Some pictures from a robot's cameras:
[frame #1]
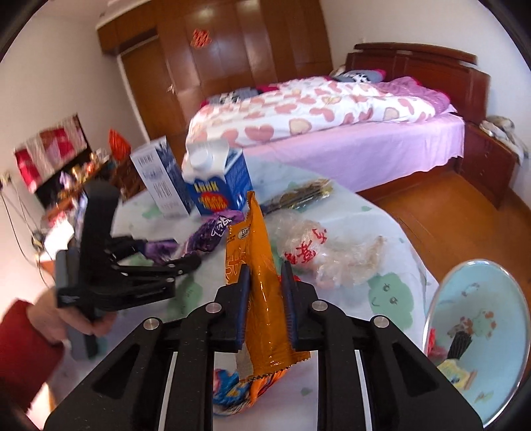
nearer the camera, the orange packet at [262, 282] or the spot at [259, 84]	The orange packet at [262, 282].
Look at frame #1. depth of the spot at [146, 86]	2.619 meters.
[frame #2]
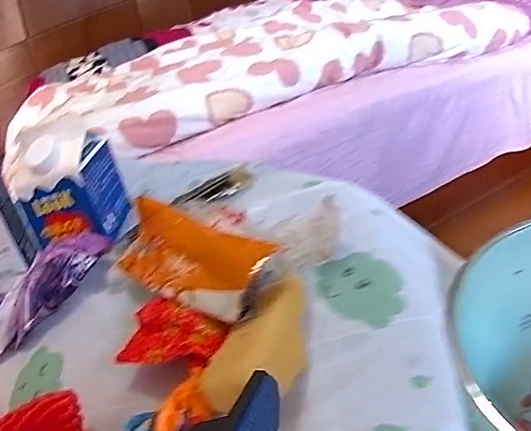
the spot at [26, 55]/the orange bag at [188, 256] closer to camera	The orange bag at [188, 256].
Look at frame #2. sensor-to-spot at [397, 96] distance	1.094 meters.
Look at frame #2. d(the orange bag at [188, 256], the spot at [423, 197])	1.100 meters.
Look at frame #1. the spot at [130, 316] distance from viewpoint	0.191 meters.
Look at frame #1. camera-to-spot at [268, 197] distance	0.300 meters.
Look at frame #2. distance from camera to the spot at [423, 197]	1.256 meters.
